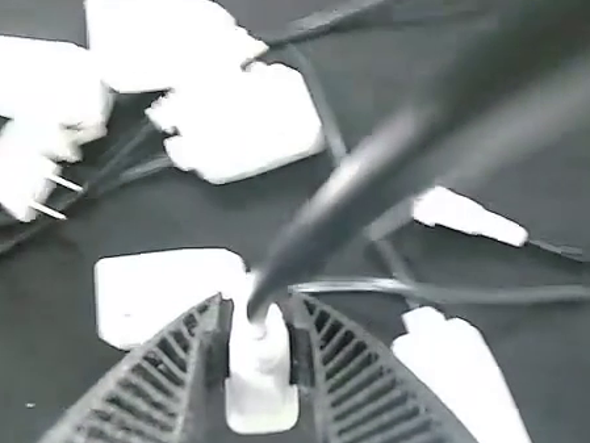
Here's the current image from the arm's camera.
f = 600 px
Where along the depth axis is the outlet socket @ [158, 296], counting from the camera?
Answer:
20.9 cm
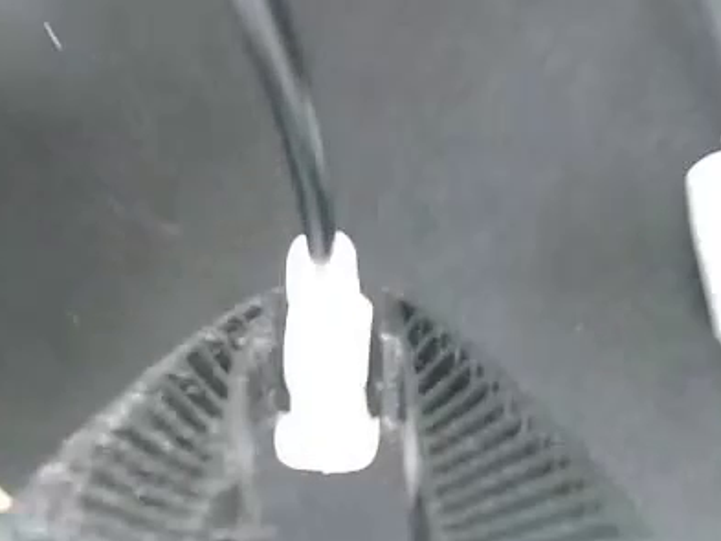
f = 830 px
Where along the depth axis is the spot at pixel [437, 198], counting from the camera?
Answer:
19.6 cm
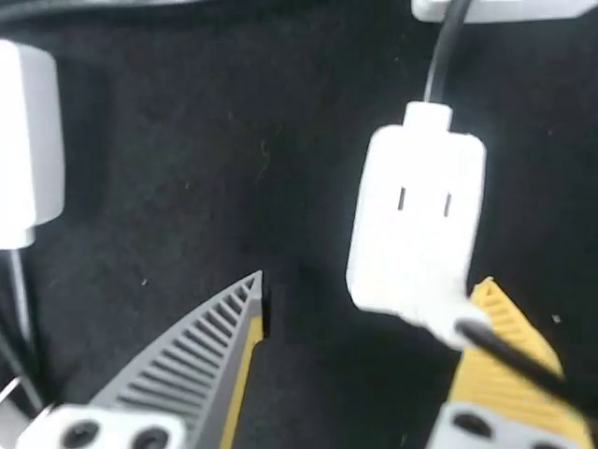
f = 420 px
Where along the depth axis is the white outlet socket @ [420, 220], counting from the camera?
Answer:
10.5 cm
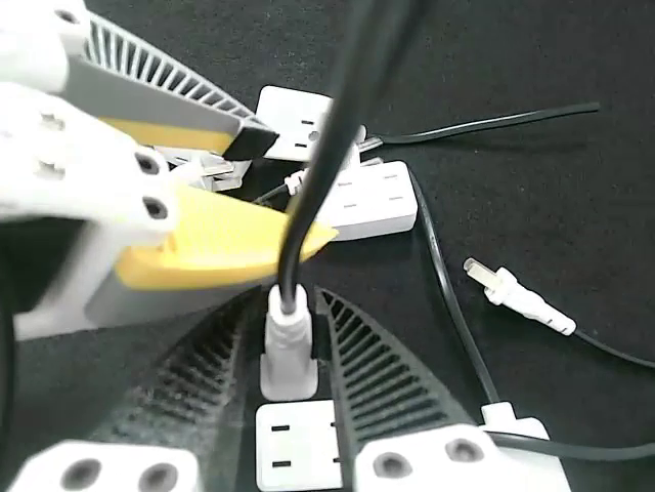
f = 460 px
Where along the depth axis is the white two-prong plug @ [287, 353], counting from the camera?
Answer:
12.0 cm
